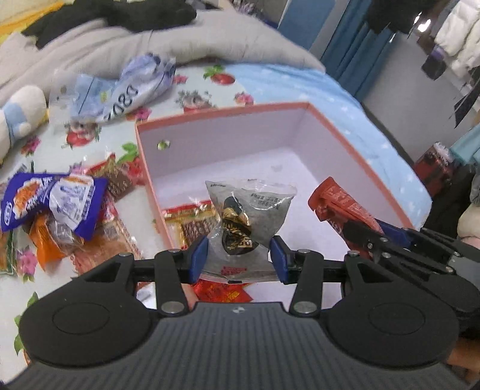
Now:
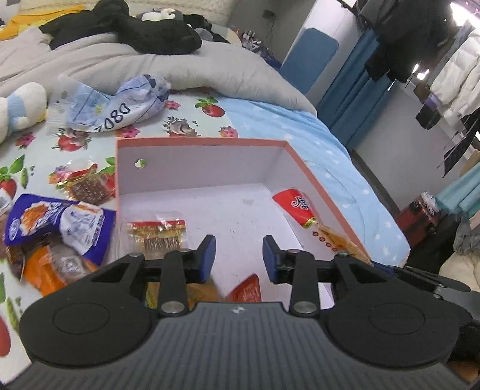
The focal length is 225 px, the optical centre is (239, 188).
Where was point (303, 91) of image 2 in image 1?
[306, 48]
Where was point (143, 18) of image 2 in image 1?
[128, 1]
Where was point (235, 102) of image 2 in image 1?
[242, 67]
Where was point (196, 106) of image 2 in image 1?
[204, 77]
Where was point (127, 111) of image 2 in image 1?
[136, 93]
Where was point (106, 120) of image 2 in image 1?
[115, 106]
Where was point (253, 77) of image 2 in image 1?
[257, 41]
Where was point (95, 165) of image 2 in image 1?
[113, 155]
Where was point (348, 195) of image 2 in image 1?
[369, 151]
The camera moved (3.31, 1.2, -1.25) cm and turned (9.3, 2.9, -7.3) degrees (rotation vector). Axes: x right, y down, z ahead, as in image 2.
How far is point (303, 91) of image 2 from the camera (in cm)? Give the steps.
Match in image 1: (306, 48)
Lens distortion: too large to triangulate
Estimated depth ≈ 154.1 cm
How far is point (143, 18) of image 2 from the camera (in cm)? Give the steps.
Match in image 1: (128, 1)
Lens distortion: too large to triangulate
Estimated depth ≈ 97.8 cm
